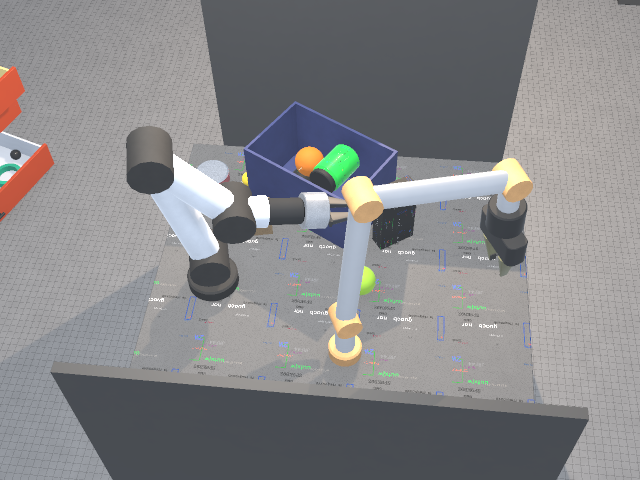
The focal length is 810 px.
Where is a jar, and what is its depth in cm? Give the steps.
Location: (335, 168)
Edges: (318, 185), (353, 150)
Span in the image = √((353 − 318)² + (185 − 150)²) = 49 px
Physical span ≈ 12.1 cm
Distance from the camera = focal length × physical span ÷ span in the image = 810 × 12.1 ÷ 49 = 200.0 cm
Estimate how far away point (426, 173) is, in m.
2.060
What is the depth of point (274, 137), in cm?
197.4
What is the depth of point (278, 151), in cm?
202.4
